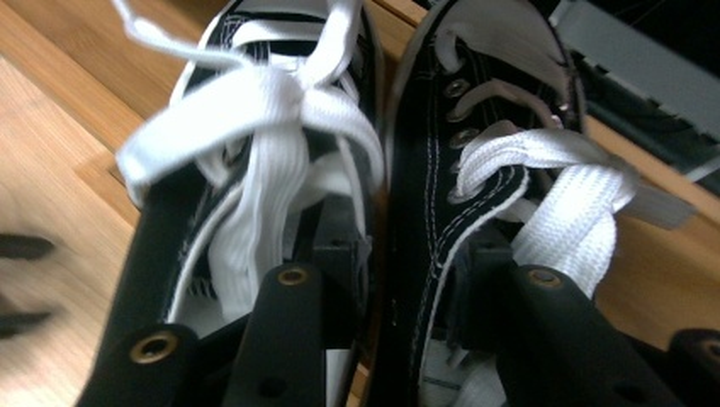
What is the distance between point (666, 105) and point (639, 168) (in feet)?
5.409

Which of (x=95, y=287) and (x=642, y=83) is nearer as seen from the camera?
(x=95, y=287)

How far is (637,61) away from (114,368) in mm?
1896

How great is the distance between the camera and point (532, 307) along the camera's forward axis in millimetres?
64

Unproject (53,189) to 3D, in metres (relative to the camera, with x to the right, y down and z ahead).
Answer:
(-0.284, -0.013, 0.340)

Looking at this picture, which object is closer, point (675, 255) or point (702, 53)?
point (675, 255)

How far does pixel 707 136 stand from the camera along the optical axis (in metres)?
1.405

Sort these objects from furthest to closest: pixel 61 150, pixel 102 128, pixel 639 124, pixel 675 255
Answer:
pixel 639 124, pixel 61 150, pixel 675 255, pixel 102 128

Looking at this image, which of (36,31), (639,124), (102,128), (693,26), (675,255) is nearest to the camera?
(102,128)

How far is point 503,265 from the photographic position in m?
0.078

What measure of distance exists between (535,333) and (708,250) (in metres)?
0.251

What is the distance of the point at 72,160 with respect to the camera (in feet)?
1.174

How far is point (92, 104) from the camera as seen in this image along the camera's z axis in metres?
0.174

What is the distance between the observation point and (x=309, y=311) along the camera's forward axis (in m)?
0.063

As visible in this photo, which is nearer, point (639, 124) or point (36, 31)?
point (36, 31)

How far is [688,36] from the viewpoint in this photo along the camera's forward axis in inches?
52.15

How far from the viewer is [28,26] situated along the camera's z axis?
0.191 m

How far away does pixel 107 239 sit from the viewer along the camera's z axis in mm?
328

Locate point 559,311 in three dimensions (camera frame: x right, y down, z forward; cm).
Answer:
(3.4, 1.9, 6.3)

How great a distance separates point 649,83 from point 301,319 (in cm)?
189.2

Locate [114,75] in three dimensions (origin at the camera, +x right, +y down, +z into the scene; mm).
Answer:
(-127, -67, 191)

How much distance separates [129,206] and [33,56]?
0.180 m

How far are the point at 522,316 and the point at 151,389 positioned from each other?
5.9 cm
